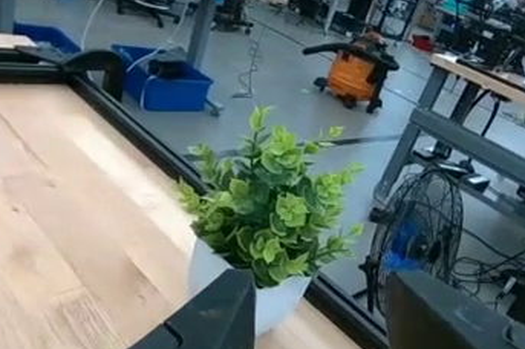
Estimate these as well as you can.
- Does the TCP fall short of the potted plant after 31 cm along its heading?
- No.
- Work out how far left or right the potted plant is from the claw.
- 1.2 cm to the left.
